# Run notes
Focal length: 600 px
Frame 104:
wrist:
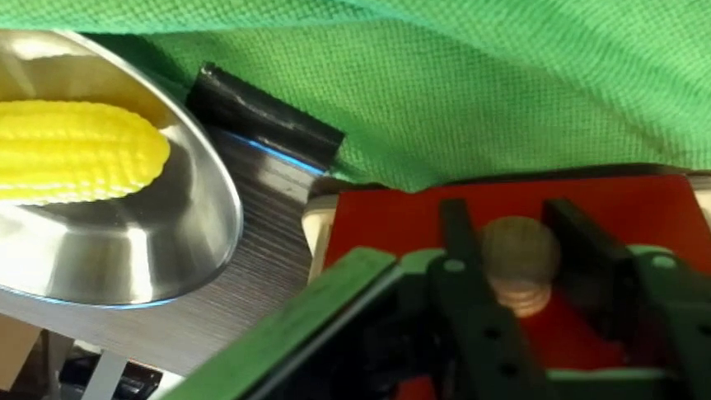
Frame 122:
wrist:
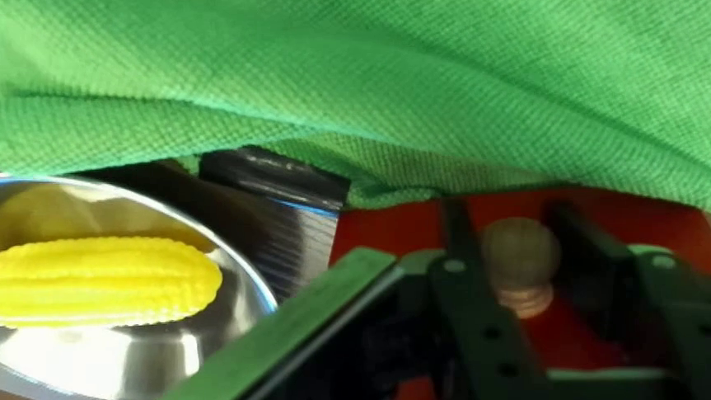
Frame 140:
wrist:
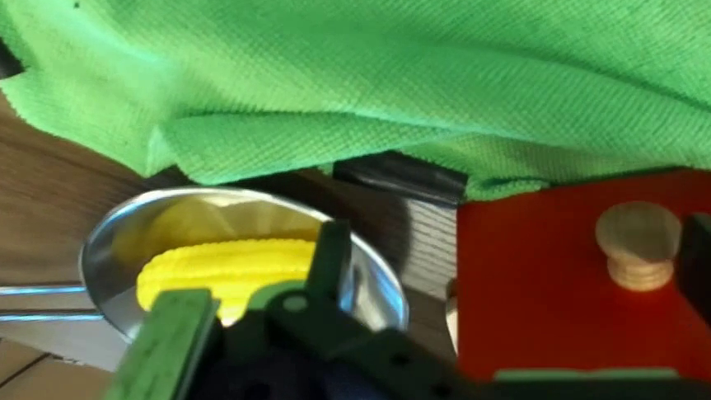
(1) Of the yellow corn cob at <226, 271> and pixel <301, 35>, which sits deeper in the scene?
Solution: yellow corn cob at <226, 271>
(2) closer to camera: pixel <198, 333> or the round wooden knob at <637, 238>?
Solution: pixel <198, 333>
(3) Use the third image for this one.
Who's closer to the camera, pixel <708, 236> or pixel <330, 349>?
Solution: pixel <330, 349>
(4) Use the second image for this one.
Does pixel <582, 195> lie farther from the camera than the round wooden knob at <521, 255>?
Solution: yep
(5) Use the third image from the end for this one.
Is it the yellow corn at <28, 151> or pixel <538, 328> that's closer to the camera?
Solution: pixel <538, 328>
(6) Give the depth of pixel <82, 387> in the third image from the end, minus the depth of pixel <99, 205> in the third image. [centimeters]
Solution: 140.4
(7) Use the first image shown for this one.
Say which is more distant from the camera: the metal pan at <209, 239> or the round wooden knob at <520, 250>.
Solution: metal pan
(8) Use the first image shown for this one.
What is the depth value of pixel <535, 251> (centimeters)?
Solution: 16.3
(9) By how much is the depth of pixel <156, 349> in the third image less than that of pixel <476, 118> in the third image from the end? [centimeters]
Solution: 8.7
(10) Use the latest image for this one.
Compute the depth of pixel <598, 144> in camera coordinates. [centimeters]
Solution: 19.7
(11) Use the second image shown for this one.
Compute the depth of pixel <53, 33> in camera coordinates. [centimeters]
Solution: 16.7
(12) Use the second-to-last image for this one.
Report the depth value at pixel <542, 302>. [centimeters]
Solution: 16.4
